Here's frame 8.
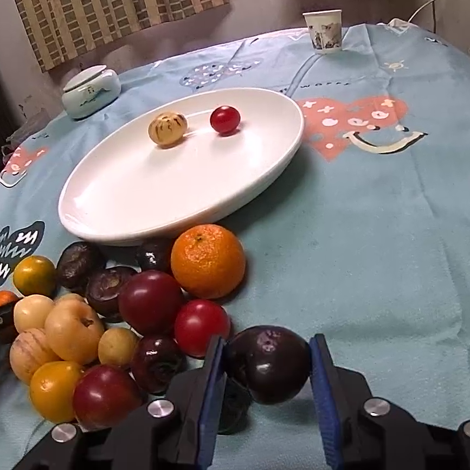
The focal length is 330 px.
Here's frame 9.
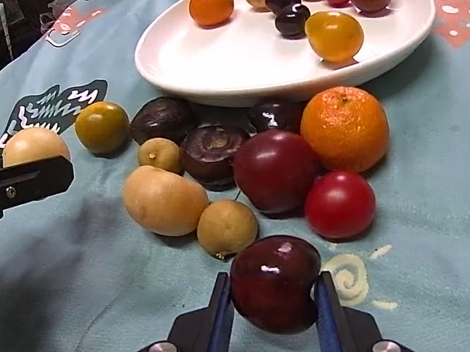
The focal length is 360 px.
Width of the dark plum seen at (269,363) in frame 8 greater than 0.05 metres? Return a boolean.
False
